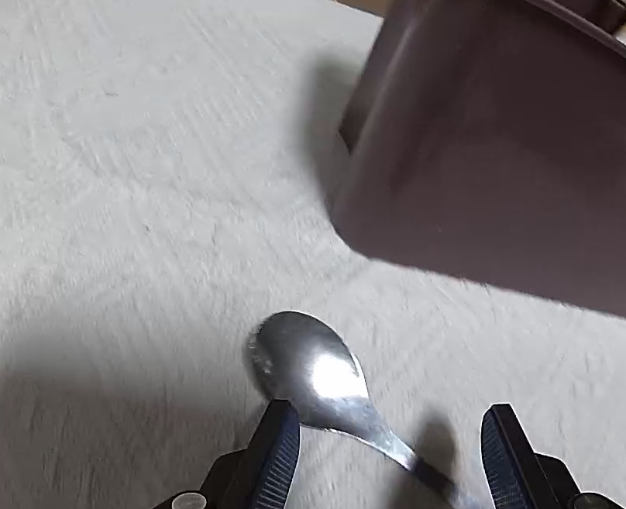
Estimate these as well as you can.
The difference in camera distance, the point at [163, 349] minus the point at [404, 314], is -1.1 inches.
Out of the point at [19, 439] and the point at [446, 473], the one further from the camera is the point at [446, 473].
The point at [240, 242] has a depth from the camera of 6.2 inches.
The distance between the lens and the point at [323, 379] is 5.3 inches.
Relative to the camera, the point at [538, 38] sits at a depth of 3.7 inches.
